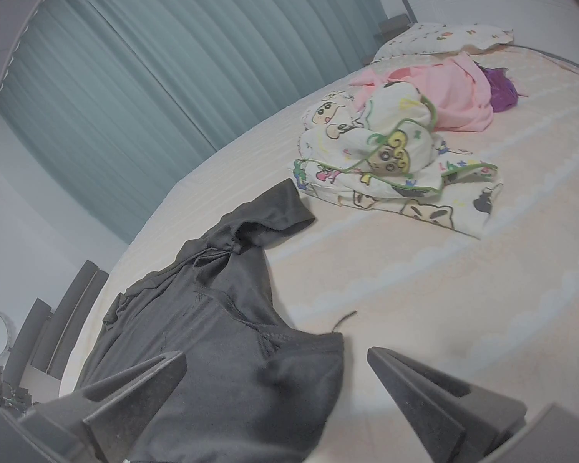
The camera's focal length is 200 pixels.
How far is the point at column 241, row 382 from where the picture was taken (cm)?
The point at column 241, row 382 lies at roughly 11.6 cm from the camera.
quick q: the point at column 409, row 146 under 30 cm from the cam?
yep
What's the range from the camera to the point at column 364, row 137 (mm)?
The point at column 364, row 137 appears at a camera distance of 169 mm.
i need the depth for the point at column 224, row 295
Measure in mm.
The point at column 224, row 295 is at a depth of 189 mm.
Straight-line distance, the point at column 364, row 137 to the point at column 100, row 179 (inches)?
The direct distance between the point at column 364, row 137 and the point at column 100, row 179 works out to 93.1 in.
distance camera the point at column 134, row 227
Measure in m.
The point at column 134, row 227 lies at roughly 1.855 m from the camera.
